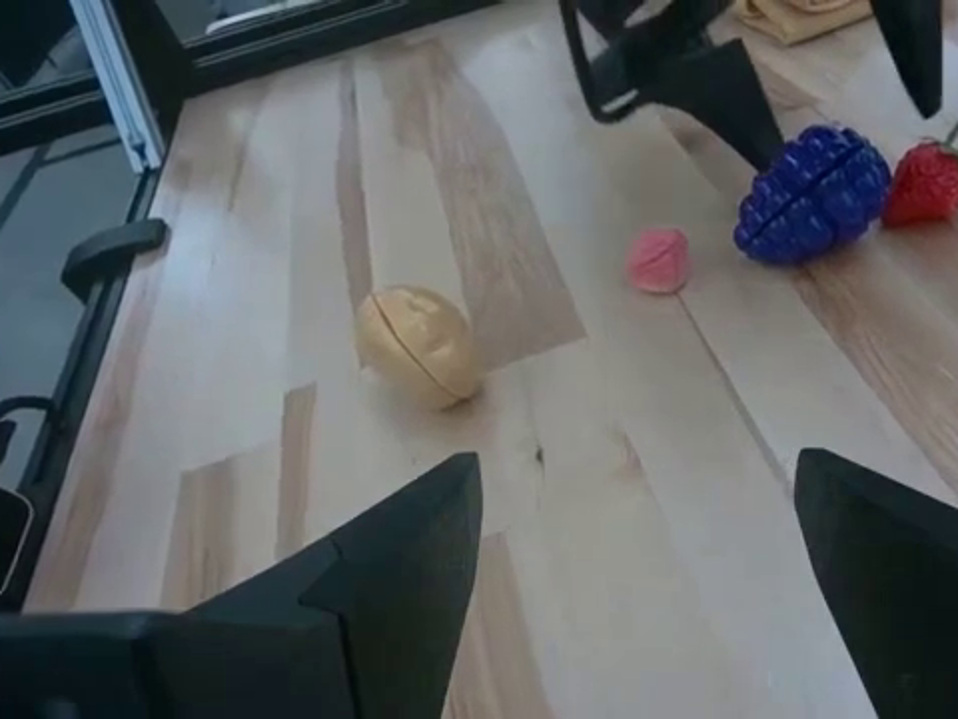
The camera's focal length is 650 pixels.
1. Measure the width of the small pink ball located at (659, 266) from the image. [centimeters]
About 2.6 centimeters
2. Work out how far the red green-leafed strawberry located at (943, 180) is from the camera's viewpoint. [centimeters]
About 26.7 centimeters
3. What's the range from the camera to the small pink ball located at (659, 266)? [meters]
About 0.275 meters
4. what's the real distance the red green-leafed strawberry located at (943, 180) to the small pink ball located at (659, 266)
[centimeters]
About 12.2 centimeters
